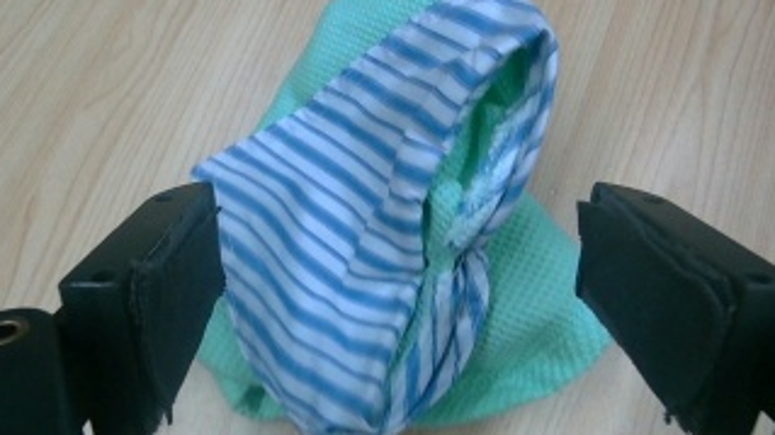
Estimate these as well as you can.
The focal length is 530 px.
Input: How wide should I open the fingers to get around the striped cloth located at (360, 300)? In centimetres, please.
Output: 10.3
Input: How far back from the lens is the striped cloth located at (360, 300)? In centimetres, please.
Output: 16.2
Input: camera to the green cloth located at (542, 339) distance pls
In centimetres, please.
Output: 15.4
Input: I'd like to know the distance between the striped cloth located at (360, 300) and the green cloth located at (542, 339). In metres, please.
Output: 0.055
